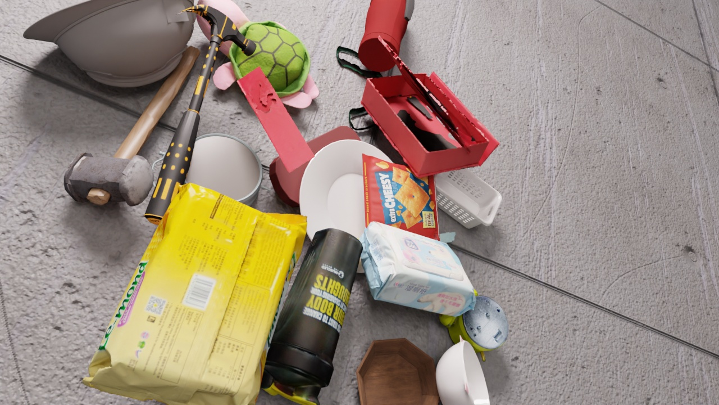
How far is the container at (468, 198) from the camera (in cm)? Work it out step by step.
Edge pixels: (435, 175), (494, 219)
True size across the line of sight ~ 13.0 cm
Size in the image = sqrt((494 - 435)**2 + (219 - 175)**2) = 74 px
Focal length ~ 520 px
Distance = focal length * true size / size in the image = 520 * 13.0 / 74 = 91.4 cm
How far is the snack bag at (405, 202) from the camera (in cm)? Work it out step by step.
Edge pixels: (363, 154), (439, 239)
True size across the line of sight ~ 18.2 cm
Size in the image = sqrt((439 - 363)**2 + (239 - 154)**2) = 114 px
Distance = focal length * true size / size in the image = 520 * 18.2 / 114 = 83.0 cm
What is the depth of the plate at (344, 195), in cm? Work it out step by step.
Edge pixels: (358, 140), (358, 239)
True size across the line of sight ~ 15.5 cm
Size in the image = 239 - 140 = 99 px
Distance = focal length * true size / size in the image = 520 * 15.5 / 99 = 81.4 cm
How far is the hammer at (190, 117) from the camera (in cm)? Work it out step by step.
Edge pixels: (199, 4), (157, 224)
True size across the line of sight ~ 30.4 cm
Size in the image = sqrt((199 - 157)**2 + (224 - 4)**2) = 224 px
Distance = focal length * true size / size in the image = 520 * 30.4 / 224 = 70.6 cm
